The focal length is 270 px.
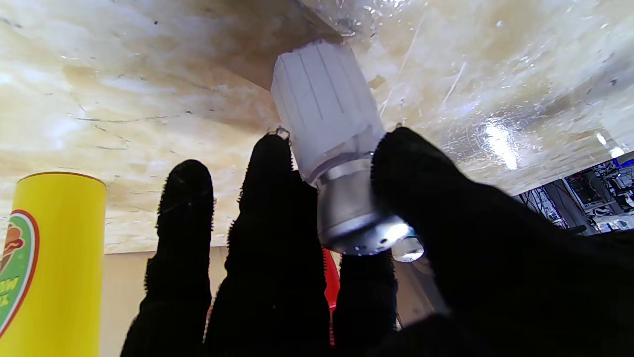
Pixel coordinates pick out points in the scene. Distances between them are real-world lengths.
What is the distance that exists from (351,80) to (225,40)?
0.056 meters

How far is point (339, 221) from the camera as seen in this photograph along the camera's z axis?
9.1cm

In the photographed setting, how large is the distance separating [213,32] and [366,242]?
4.02 inches

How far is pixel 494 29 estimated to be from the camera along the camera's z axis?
0.146 metres

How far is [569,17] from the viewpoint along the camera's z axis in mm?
151

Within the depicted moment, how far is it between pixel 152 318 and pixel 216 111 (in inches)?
4.16

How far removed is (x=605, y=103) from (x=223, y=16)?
39.0 cm

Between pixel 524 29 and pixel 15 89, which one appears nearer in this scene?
pixel 15 89

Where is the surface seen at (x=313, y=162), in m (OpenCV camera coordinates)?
(0.003, -0.006, 0.105)

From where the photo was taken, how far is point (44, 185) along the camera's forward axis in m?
0.161

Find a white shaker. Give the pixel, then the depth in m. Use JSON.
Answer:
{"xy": [327, 113], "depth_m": 0.107}

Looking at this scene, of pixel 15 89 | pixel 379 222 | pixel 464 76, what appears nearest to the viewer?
pixel 379 222

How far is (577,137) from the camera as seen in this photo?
1.193 feet

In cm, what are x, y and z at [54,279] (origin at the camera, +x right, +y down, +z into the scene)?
(-13.4, 5.5, 14.2)

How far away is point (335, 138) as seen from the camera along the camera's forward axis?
4.02 inches

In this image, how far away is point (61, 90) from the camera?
0.382ft

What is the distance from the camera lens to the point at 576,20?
0.505ft

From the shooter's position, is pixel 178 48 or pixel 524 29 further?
pixel 524 29
